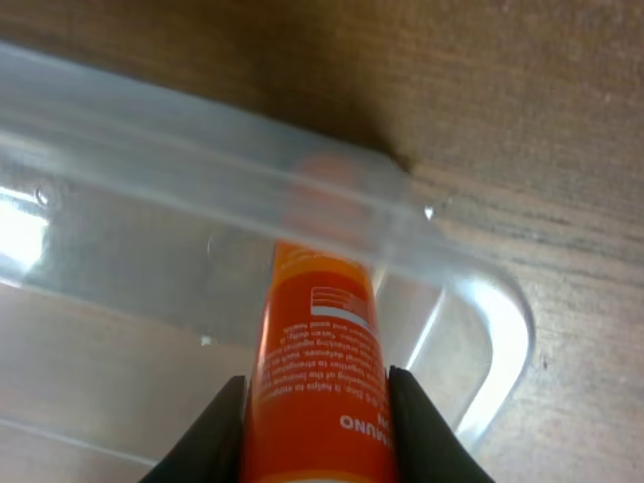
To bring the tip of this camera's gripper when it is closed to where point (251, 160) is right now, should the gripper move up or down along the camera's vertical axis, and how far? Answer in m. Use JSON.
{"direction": "up", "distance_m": 0.067}

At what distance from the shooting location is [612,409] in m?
0.216

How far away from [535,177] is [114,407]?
9.74 inches

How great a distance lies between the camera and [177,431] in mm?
250

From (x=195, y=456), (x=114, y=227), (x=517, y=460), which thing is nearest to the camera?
(x=195, y=456)

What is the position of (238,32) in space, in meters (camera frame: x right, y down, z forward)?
(-0.030, -0.075, 0.155)

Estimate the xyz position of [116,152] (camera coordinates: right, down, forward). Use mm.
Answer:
(-86, -37, 177)

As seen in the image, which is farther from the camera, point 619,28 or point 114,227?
point 114,227

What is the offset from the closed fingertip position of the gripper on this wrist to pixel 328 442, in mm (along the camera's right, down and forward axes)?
(6, -4, -28)

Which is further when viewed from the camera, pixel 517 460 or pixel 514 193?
pixel 517 460

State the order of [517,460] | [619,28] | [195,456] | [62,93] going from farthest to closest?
1. [517,460]
2. [62,93]
3. [619,28]
4. [195,456]

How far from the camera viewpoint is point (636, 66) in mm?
151

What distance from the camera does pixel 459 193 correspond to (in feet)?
0.573

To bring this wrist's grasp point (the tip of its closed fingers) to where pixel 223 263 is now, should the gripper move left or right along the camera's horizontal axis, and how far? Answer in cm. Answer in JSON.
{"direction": "left", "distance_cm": 4.0}

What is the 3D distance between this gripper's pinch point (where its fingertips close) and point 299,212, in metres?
0.099

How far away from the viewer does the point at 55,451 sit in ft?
0.882

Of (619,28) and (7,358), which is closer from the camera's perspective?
(619,28)

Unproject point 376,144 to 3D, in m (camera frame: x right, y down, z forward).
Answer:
(0.021, -0.037, 0.169)

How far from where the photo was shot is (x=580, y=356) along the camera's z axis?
20.4 cm

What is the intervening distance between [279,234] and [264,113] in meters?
0.051

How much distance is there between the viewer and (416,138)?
16.7 cm

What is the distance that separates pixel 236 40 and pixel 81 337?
17.2cm

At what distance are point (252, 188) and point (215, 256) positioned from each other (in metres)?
0.039

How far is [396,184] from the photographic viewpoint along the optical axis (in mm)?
174

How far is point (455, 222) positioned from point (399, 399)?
0.113 m

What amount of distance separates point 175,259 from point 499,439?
18.9cm

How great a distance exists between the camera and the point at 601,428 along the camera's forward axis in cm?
22.2
